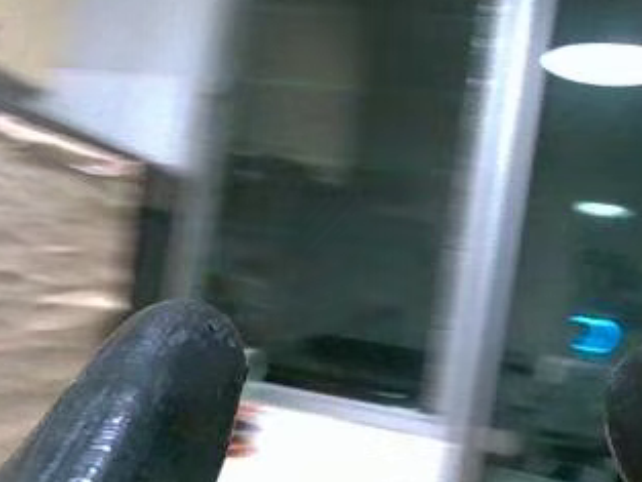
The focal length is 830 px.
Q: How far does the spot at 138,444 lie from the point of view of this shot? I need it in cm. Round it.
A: 7
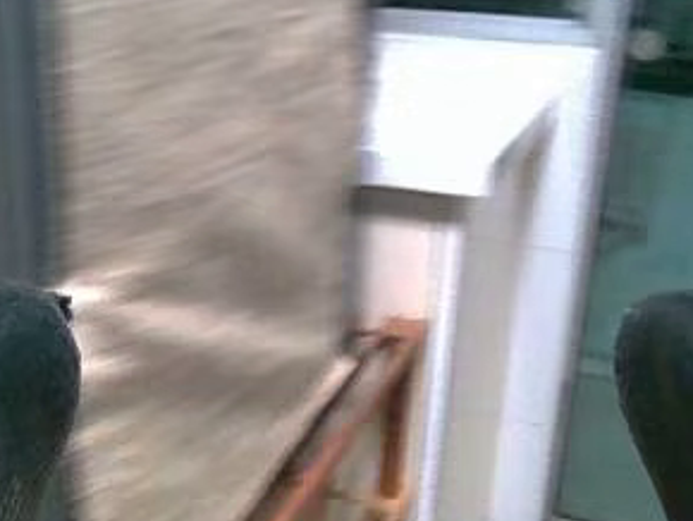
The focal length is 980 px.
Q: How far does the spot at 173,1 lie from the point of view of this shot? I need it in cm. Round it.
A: 39
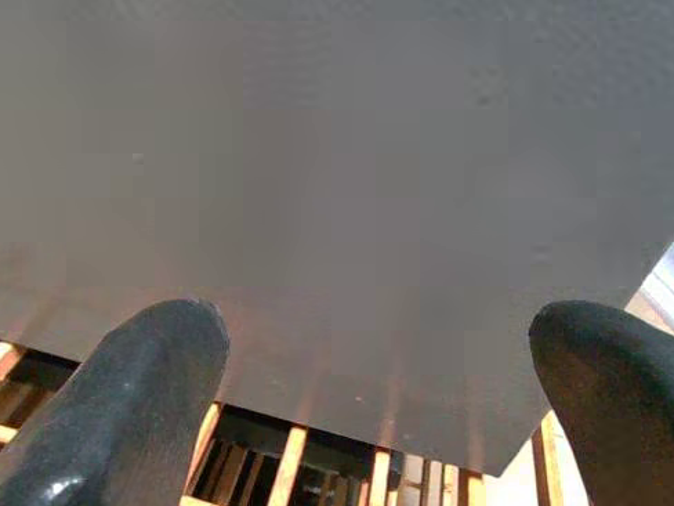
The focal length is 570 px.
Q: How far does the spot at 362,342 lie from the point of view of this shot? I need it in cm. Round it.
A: 23
